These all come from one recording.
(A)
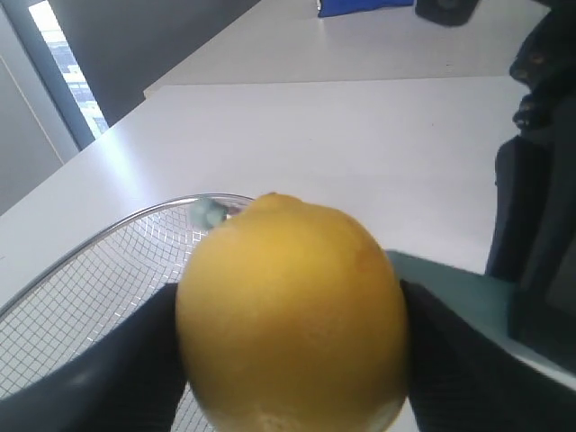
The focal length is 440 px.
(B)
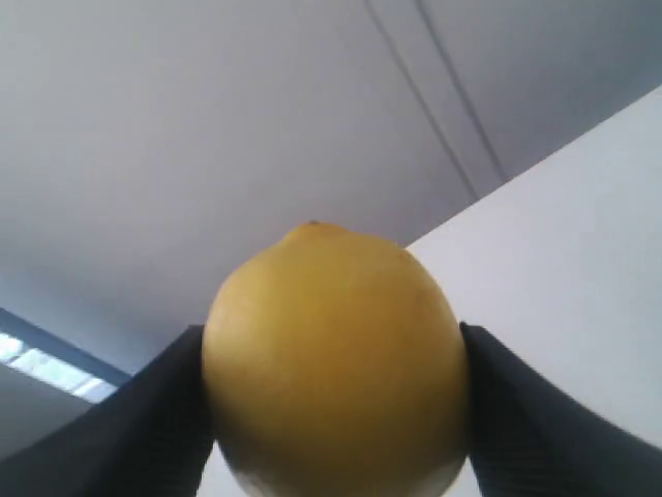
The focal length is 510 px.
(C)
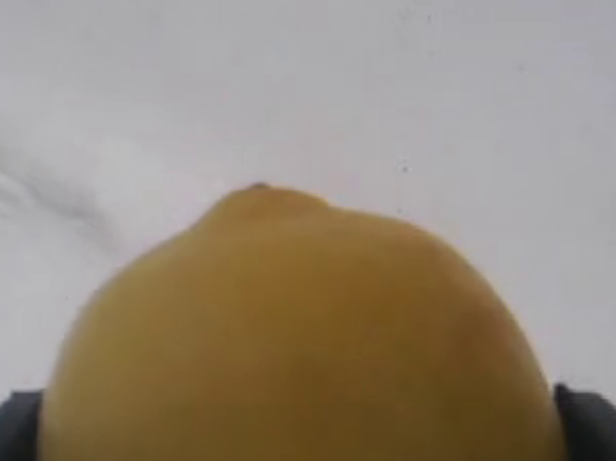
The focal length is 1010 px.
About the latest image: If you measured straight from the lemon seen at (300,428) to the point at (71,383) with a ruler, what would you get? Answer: 1.0 inches
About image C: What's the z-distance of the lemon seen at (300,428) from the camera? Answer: 3.5 inches
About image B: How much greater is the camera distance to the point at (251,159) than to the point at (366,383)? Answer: 26.9 inches
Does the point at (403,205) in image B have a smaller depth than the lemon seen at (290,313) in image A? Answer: no
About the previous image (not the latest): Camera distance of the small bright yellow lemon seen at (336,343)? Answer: 3.5 inches
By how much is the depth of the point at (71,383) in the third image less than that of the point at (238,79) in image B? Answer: 22.9 inches
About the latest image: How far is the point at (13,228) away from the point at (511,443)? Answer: 5.8 inches
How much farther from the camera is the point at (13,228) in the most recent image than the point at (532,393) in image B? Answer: 5.2 inches
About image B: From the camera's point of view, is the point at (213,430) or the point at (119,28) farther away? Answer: the point at (119,28)
